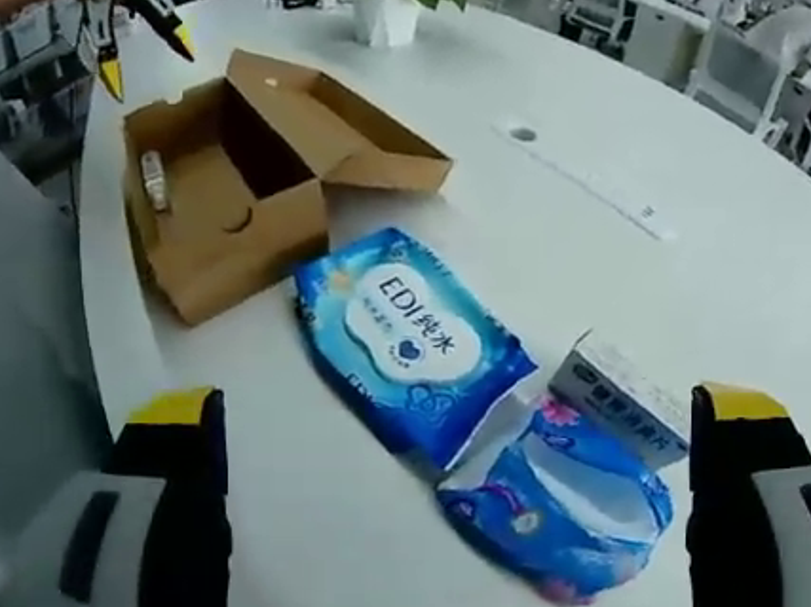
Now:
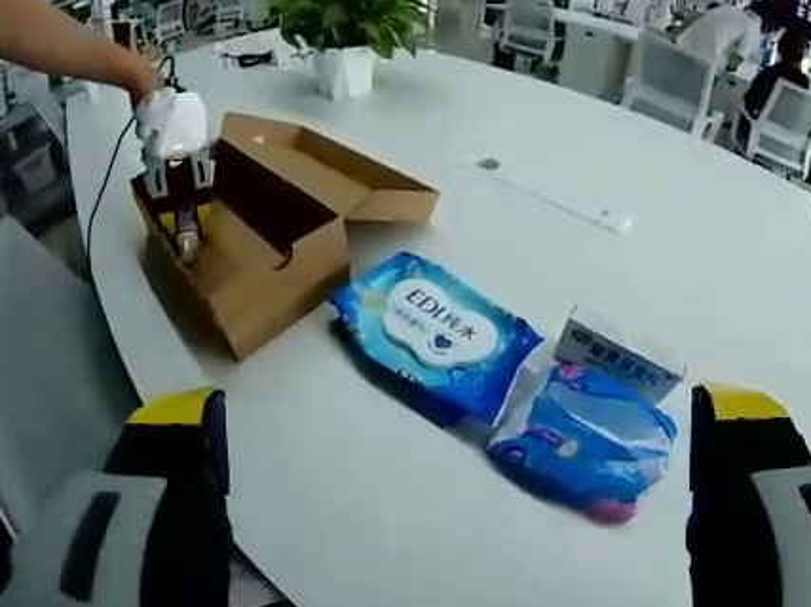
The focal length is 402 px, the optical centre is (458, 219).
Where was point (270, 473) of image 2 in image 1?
hidden
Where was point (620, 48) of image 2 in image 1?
[689, 37]
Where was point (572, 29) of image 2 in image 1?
[643, 10]
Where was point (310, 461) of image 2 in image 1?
[236, 457]
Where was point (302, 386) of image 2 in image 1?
[248, 368]
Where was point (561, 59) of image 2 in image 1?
[627, 40]
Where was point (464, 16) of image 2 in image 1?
out of view
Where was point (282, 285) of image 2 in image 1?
[238, 249]
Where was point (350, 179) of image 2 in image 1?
[361, 135]
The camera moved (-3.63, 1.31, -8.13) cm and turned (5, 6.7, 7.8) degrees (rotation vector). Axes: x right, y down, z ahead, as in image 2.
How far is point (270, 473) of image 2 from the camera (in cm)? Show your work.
Same point in image 1: hidden, so can't triangulate
Estimated depth ≈ 24.5 cm
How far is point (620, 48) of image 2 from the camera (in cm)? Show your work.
Same point in image 1: (689, 37)
Lens distortion: too large to triangulate
Estimated depth ≈ 292.9 cm
